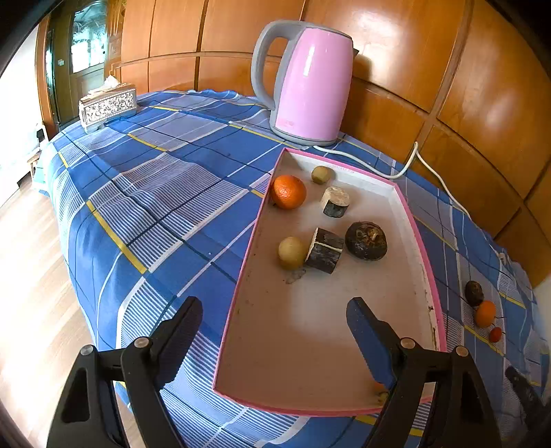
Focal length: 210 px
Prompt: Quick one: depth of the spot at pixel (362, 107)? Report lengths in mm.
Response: 421

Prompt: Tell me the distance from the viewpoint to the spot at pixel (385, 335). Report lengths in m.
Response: 0.074

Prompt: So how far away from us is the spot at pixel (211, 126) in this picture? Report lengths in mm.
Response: 380

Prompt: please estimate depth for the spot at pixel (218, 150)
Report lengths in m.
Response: 0.314

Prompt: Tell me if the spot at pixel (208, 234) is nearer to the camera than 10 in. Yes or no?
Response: yes

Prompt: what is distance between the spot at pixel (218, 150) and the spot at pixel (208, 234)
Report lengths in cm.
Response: 18.4

